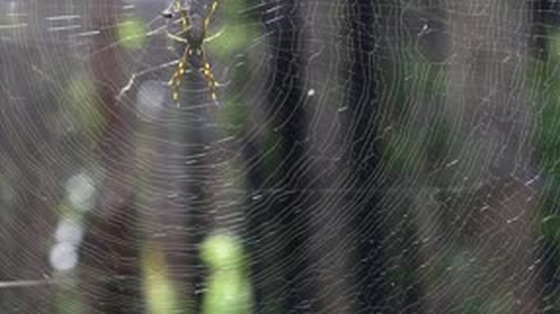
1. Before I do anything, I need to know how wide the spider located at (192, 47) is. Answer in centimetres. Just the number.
5
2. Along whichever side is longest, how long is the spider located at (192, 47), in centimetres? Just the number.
9
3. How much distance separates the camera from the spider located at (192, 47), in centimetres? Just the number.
131
